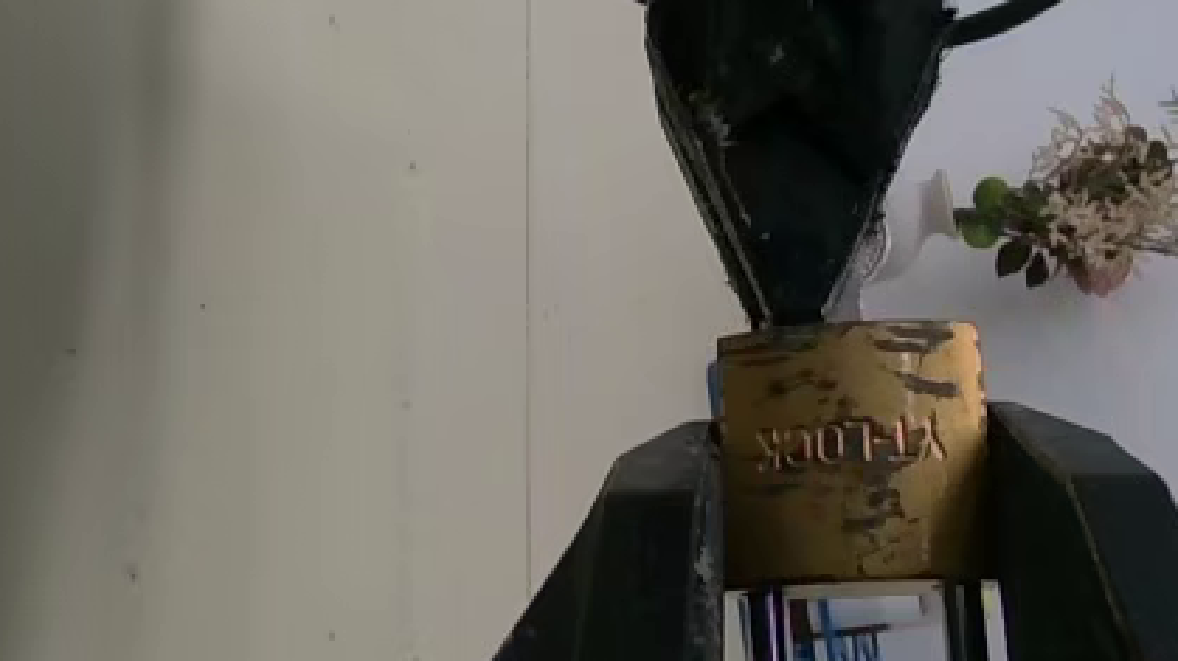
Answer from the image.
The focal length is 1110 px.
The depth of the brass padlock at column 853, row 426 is 10cm.
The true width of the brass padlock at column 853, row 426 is 2cm.
